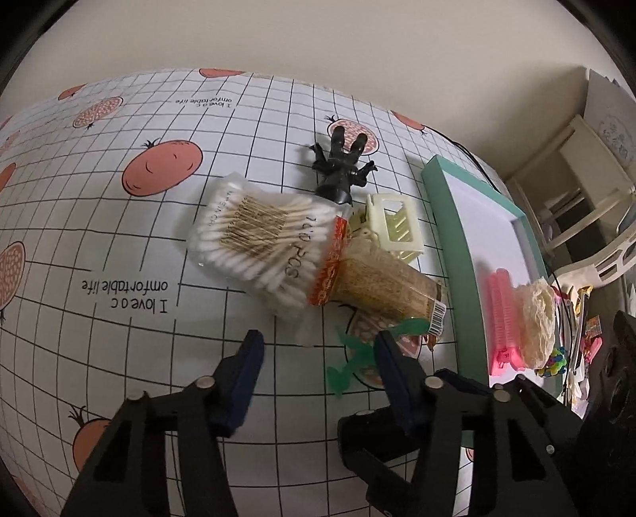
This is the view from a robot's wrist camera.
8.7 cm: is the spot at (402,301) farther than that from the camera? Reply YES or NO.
YES.
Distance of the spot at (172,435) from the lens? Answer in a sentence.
The camera is 9.2 cm from the spot at (172,435).
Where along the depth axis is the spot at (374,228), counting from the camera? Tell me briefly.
Estimated at 16.0 cm.
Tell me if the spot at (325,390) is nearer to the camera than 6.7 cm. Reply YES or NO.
NO.
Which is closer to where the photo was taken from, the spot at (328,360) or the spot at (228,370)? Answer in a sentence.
The spot at (228,370) is in front.
